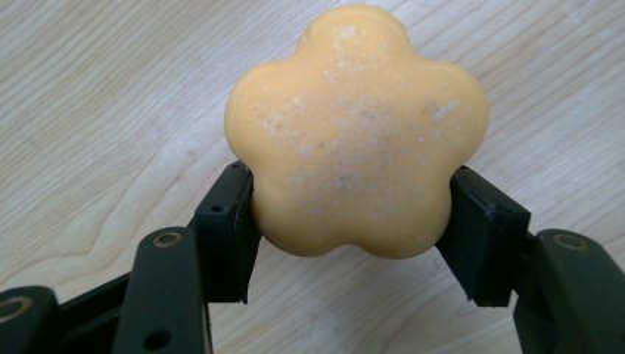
Question: Give a pixel on an orange flower-shaped soap bar, and its distance along the optical axis in centimeters.
Answer: (357, 133), 6 centimeters

Question: In this picture, how far from the camera is the surface at (473, 43) in centimeters? Round it.
Answer: roughly 12 centimeters

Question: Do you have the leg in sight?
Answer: no

